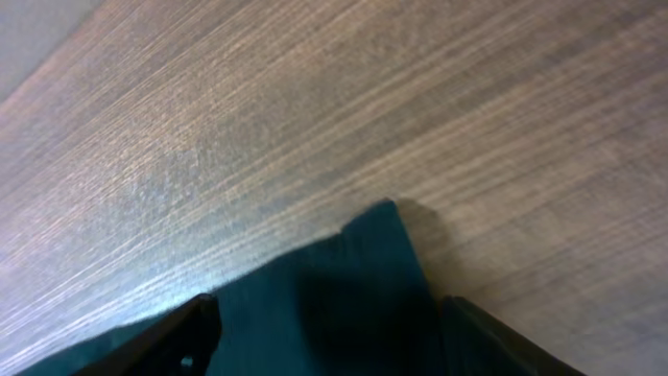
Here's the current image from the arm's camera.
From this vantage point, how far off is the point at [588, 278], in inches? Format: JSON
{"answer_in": 3.5}
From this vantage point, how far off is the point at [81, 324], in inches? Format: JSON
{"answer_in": 6.7}
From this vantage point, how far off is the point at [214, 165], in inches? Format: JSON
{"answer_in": 6.3}
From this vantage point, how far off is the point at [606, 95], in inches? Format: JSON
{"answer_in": 3.8}
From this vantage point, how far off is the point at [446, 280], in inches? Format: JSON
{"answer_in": 4.0}
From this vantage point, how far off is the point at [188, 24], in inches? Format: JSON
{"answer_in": 8.0}
